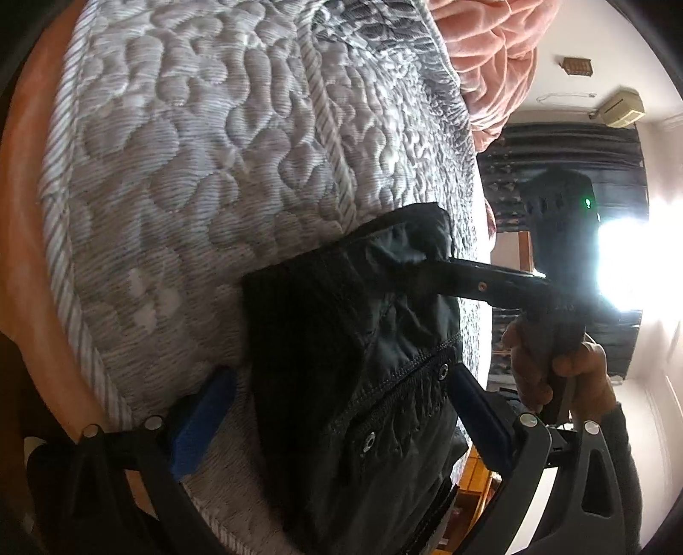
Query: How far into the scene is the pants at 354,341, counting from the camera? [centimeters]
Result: 9.1 centimeters.
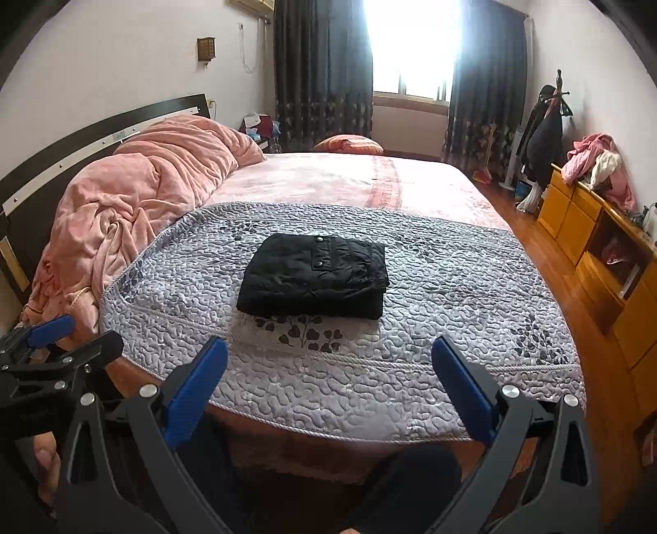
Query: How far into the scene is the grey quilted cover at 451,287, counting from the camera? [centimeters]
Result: 62.2 centimeters.
